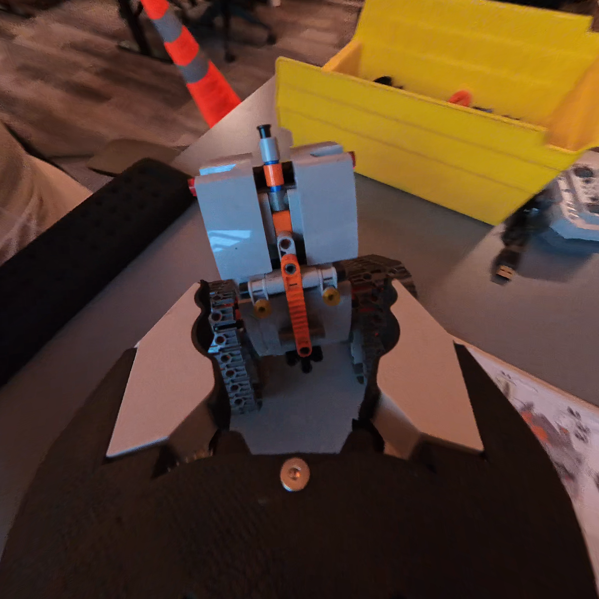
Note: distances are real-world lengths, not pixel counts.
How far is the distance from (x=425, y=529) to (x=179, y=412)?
0.192 ft

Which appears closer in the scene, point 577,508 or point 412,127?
point 577,508

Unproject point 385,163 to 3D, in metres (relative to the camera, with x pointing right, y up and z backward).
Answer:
(0.096, 0.153, -0.281)

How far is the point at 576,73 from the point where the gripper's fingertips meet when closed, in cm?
41.5

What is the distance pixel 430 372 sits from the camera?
0.077 m

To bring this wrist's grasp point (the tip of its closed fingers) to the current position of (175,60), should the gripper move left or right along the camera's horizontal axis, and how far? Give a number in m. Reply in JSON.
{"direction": "left", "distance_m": 0.448}

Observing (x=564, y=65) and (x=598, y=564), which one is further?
(x=564, y=65)

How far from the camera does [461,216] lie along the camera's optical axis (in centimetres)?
28.4

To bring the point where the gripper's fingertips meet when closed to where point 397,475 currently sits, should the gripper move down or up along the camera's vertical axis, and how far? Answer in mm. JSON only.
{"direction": "down", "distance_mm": 48}

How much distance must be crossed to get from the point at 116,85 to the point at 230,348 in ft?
8.470

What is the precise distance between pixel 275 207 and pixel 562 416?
264mm

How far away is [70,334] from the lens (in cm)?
24.0

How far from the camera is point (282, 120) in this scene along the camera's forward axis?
0.310m

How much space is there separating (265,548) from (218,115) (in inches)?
54.53

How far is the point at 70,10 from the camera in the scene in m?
2.398

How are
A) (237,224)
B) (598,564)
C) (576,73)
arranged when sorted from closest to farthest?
(237,224) < (598,564) < (576,73)

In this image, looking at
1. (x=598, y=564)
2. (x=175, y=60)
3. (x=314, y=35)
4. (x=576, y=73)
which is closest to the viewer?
(x=598, y=564)

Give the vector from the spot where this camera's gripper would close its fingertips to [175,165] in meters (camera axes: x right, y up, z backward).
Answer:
(-0.165, 0.166, -0.184)

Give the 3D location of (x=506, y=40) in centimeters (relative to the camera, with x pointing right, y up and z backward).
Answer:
(24.1, 30.1, -29.2)

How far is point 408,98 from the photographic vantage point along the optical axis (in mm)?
216

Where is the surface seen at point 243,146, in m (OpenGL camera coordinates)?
(-0.078, 0.214, -0.351)

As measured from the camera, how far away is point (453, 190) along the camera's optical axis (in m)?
0.264

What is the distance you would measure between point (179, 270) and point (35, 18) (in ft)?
13.253

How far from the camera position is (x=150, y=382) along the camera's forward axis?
0.242ft

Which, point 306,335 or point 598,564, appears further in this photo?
point 598,564

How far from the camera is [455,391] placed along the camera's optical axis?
7.1cm

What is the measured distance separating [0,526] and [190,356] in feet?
0.809
